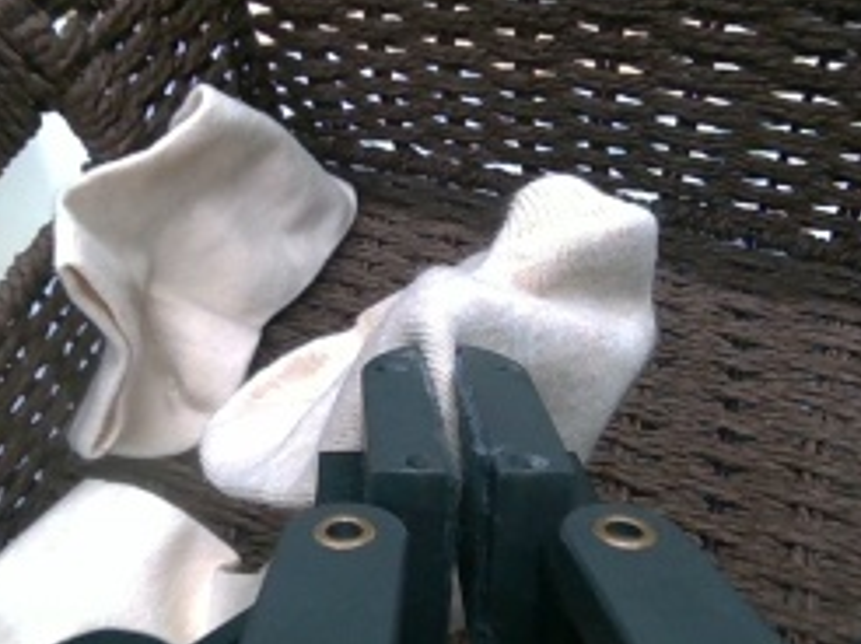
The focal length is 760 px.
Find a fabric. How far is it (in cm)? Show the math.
Pixel: (201, 229)
Endpoints: (60, 206), (255, 342)
Span in the image = √((255 − 60)² + (342 − 206)²) = 238 px
Actual span ≈ 7.1 cm
Distance = focal length × actual span / span in the image = 760 × 7.1 / 238 = 22.7 cm
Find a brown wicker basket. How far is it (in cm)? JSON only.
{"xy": [848, 103], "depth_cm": 20.3}
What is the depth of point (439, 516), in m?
0.080
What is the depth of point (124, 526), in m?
0.192
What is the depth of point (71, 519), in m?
0.196
